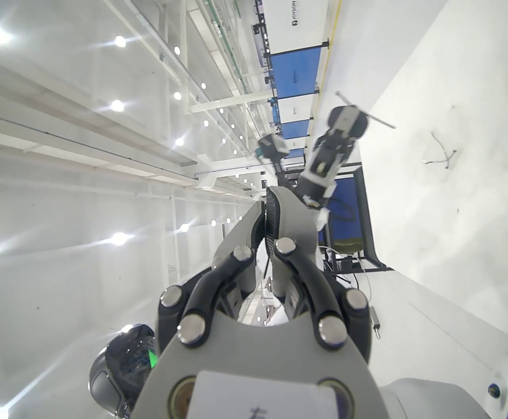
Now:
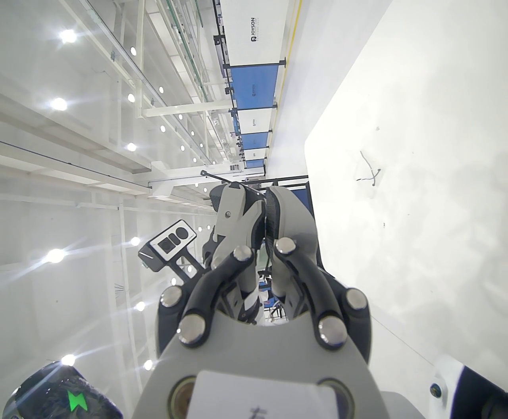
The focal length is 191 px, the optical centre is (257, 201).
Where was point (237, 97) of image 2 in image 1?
[277, 86]
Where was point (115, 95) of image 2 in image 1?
[163, 94]
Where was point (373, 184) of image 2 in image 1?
[446, 167]
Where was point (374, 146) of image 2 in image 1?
[449, 125]
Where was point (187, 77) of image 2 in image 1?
[226, 70]
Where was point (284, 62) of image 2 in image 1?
[327, 43]
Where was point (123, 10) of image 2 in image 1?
[165, 11]
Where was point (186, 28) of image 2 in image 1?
[224, 22]
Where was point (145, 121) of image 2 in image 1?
[191, 117]
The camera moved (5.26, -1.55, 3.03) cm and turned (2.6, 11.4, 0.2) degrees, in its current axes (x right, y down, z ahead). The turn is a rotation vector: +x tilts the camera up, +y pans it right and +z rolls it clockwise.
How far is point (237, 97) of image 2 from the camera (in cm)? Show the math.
In image 1: (277, 86)
Lens distortion: small
With the camera's turn undone = (277, 86) rotated by (-2.6, -11.4, -0.2) degrees = (238, 98)
Shift in x = 238 − 237 = 1 px, too small to triangulate
Depth by eye ≈ 431.4 cm
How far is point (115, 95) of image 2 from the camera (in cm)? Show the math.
In image 1: (163, 94)
Lens distortion: too large to triangulate
Depth by eye ≈ 376.4 cm
